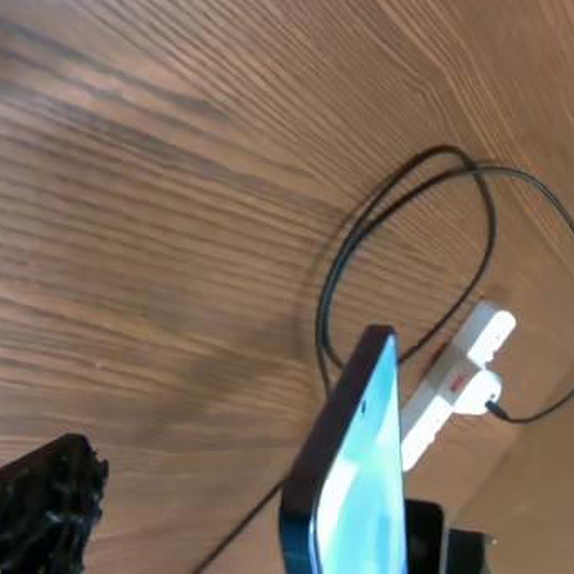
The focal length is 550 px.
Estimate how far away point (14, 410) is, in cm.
28.1
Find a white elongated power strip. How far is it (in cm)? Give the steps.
Position in the image: (459, 386)
Opposite edges: (428, 371), (485, 412)
Size in pixels = sqrt((485 - 428)^2 + (412 - 371)^2) = 70 px
Real size ≈ 6.9 cm
Depth = focal length * real size / size in pixels = 550 * 6.9 / 70 = 54.2 cm
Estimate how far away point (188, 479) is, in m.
0.40
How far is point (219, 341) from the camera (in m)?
0.35
